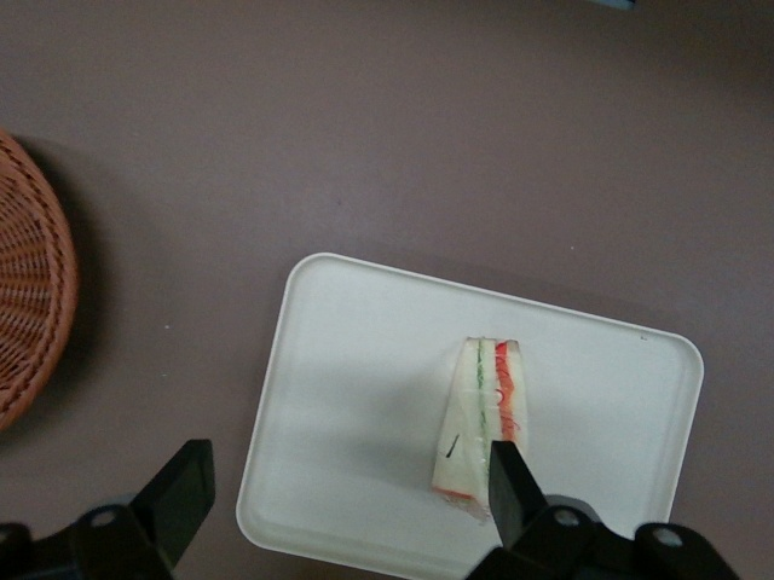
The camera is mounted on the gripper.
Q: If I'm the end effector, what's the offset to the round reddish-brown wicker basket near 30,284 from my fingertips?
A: For the jaws to reach the round reddish-brown wicker basket near 30,284, they need to travel 291mm to the left, 23mm up and 240mm forward.
